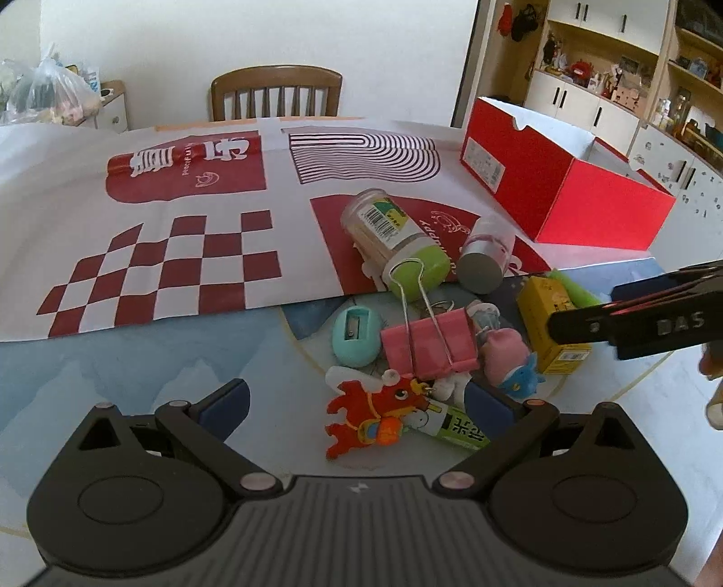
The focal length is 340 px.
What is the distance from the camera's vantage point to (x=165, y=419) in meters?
0.079

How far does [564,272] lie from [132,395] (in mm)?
384

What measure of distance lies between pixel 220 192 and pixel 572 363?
35.5cm

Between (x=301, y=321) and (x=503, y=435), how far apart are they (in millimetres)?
164

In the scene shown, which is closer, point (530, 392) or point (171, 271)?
point (530, 392)

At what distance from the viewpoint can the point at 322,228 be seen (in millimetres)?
290

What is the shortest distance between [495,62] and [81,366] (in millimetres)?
3450

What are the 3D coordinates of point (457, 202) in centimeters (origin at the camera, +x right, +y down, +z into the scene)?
(11.4, -11.5, 37.0)

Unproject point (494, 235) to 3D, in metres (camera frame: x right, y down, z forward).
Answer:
(0.107, -0.051, 0.250)

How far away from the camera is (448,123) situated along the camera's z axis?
130.5 cm

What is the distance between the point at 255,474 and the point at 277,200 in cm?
29.7

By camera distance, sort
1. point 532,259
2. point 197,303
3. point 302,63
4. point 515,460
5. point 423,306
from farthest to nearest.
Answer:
point 302,63, point 532,259, point 423,306, point 197,303, point 515,460

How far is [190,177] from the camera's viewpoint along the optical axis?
33.9 cm

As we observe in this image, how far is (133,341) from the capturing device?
18.7 centimetres

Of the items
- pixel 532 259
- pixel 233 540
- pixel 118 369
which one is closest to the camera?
pixel 233 540

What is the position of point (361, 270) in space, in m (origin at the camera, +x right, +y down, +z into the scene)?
(0.002, -0.023, 0.256)

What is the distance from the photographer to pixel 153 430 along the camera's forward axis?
0.255 ft

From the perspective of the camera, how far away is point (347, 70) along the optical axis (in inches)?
40.31

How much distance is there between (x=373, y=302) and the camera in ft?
0.786

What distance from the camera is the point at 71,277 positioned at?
0.703ft

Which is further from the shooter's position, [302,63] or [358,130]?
[302,63]

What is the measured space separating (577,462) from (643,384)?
0.257 meters

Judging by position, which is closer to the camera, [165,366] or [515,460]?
[515,460]
